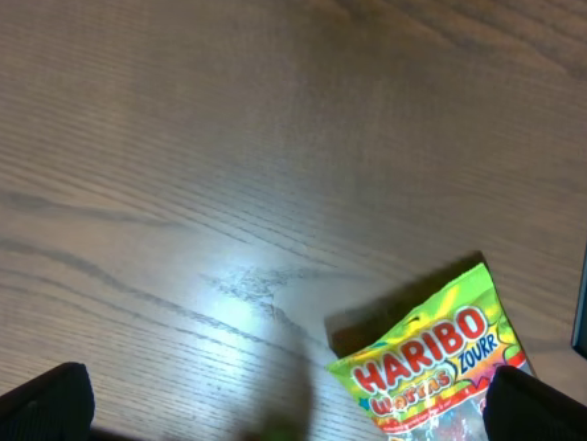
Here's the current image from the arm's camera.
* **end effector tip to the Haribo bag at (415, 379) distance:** 26 cm
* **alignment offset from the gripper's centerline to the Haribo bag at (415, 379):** right by 10 cm / down by 17 cm
